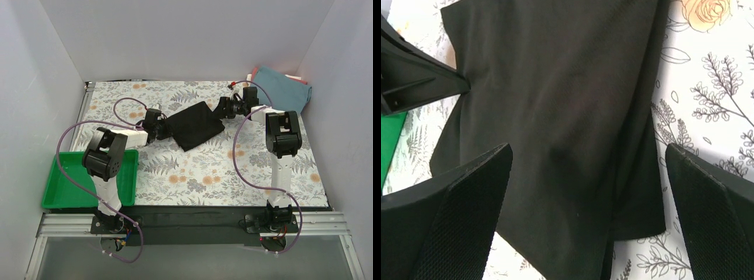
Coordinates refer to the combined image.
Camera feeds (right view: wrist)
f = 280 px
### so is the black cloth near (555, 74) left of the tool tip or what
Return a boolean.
True

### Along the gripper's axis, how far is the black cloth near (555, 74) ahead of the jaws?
6.3 centimetres more.

